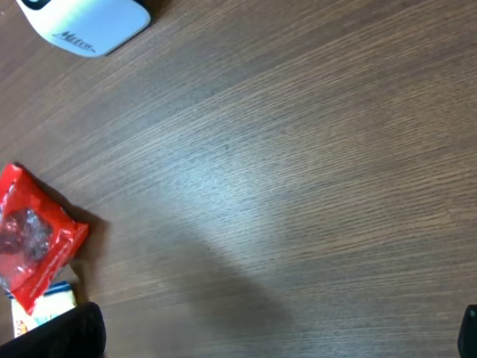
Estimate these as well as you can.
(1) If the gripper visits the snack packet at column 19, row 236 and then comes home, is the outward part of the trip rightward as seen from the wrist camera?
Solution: No
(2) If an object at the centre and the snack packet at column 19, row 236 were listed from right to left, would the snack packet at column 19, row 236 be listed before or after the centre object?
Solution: After
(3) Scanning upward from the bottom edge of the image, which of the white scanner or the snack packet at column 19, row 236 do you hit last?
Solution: The white scanner
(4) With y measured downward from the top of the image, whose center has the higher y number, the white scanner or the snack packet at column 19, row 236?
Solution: The snack packet
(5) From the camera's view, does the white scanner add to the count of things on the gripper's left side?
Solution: Yes
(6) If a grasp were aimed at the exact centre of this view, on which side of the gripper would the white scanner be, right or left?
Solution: Left
